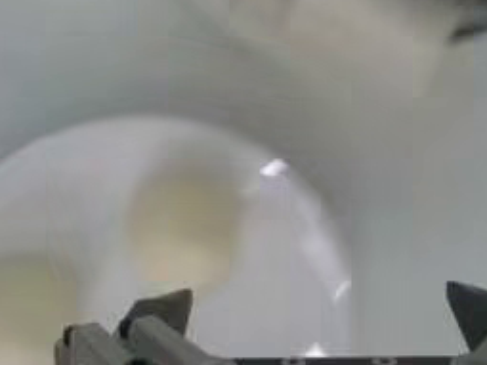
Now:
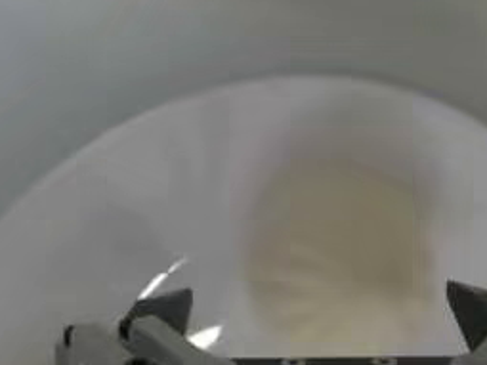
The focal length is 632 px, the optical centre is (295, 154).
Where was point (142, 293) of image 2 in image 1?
[58, 229]
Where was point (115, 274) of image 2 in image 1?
[44, 215]
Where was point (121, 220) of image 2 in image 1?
[54, 184]
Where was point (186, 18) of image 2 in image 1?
[113, 70]
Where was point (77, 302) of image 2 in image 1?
[19, 228]
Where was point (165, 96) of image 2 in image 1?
[92, 115]
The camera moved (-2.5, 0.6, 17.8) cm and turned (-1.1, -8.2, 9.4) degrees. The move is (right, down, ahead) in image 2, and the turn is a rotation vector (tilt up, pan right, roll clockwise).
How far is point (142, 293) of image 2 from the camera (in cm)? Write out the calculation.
Same point in image 1: (58, 229)
Lens distortion: small
Corrected for the turn = (58, 229) rotated by (1.1, 8.2, -9.4) degrees = (170, 243)
Shift in y = 243 - 293 = -50 px
Pixels from centre = 243 - 154 = 89 px
Depth = (focal length * move down - pixels from centre * move ahead) / shift = (632 * 0.6 - 89 * 17.8) / (-50) = (379.2 - 1584.2) / (-50) = -1205 / (-50) = 24.1 cm
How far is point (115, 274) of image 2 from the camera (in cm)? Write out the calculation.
Same point in image 1: (44, 215)
Lens distortion: small
Corrected for the turn = (44, 215) rotated by (1.1, 8.2, -9.4) degrees = (155, 232)
Shift in y = 232 - 274 = -42 px
Pixels from centre = 232 - 154 = 78 px
Depth = (focal length * move down - pixels from centre * move ahead) / shift = (632 * 0.6 - 78 * 17.8) / (-42) = (379.2 - 1388.4) / (-42) = -1009.2 / (-42) = 24.0 cm
